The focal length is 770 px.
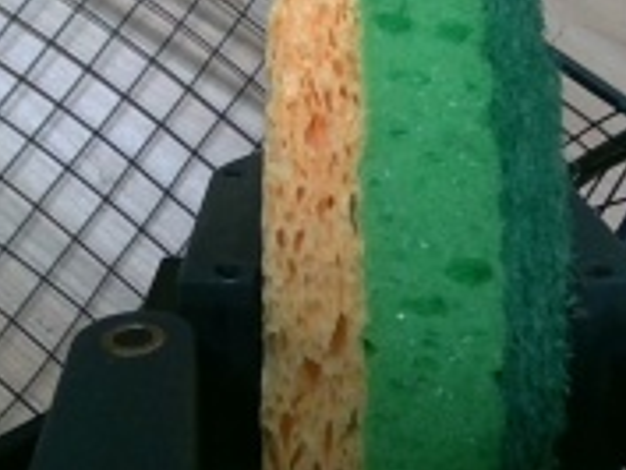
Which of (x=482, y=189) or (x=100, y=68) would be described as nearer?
(x=482, y=189)

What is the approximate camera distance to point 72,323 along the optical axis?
200 mm

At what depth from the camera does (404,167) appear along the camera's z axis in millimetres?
66

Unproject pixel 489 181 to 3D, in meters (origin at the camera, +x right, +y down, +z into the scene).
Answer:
(0.015, -0.005, 0.066)

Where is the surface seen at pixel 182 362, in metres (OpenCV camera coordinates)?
(-0.012, 0.011, 0.070)

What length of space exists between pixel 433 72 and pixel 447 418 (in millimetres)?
30

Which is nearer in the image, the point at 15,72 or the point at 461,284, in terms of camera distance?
the point at 461,284

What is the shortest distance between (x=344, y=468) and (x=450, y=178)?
2.6 cm

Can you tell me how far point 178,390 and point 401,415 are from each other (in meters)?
0.019

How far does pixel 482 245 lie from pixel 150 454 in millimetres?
31

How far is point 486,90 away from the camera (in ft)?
0.222

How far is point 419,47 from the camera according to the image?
69 mm

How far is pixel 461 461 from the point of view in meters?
0.066

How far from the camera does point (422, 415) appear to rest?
2.58 inches

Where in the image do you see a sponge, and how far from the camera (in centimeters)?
[408, 256], 6.5 centimeters

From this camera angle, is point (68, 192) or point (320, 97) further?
point (68, 192)

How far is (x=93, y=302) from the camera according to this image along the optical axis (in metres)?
0.201

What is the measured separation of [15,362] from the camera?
19.8 centimetres
